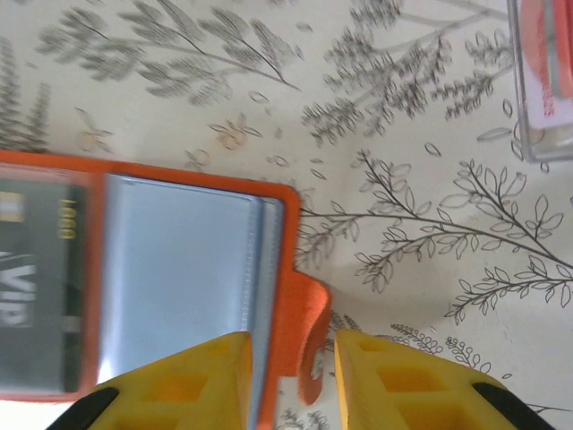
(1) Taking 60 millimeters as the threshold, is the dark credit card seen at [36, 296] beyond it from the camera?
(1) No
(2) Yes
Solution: 2
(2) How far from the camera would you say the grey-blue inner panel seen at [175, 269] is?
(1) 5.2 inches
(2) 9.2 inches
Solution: 1
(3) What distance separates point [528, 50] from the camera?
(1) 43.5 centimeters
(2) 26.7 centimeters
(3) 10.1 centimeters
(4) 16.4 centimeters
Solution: 3
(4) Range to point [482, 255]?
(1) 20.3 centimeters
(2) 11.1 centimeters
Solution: 2
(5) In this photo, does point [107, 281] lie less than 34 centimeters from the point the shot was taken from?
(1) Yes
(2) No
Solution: 1
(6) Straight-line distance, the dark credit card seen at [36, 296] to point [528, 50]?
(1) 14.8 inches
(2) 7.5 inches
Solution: 2
